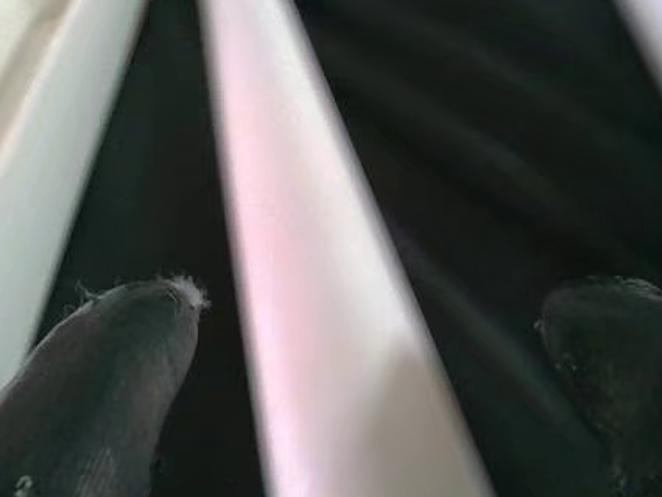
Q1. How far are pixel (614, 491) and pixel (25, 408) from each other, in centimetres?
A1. Roughly 8.1 centimetres.

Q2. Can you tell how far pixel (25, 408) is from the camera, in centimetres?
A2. Roughly 6.4 centimetres.

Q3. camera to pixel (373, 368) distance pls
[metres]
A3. Roughly 0.113 metres.

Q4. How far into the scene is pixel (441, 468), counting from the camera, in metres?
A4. Roughly 0.102 metres.

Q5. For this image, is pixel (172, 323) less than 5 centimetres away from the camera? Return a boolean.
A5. False

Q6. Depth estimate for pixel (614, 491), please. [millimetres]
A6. Roughly 93 millimetres.

